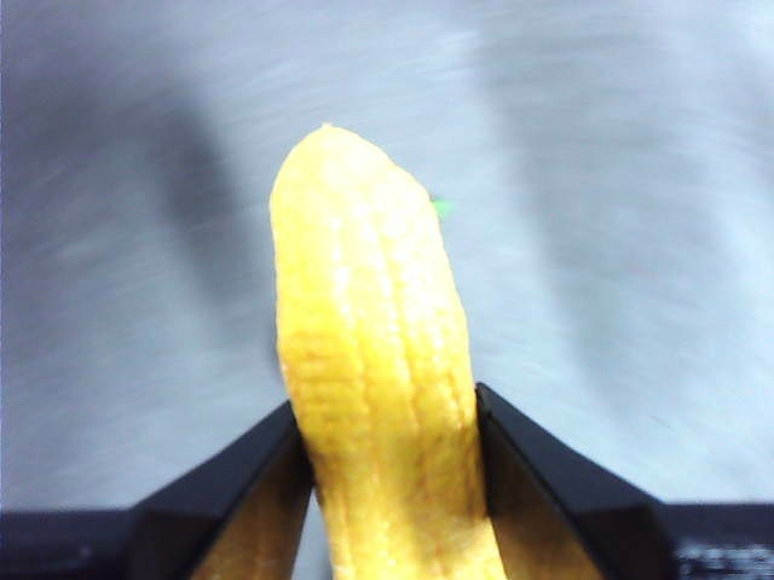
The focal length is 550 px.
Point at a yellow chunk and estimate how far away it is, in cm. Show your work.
Pixel: (371, 329)
Opposite edges: (283, 372), (467, 344)
Size in pixels = sqrt((467 - 283)**2 + (372 - 344)**2) = 186 px
Actual size ~ 4.3 cm
Distance = focal length * actual size / size in pixels = 550 * 4.3 / 186 = 12.7 cm
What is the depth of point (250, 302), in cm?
35.0
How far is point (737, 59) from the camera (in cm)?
59.6
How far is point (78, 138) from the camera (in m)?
0.322
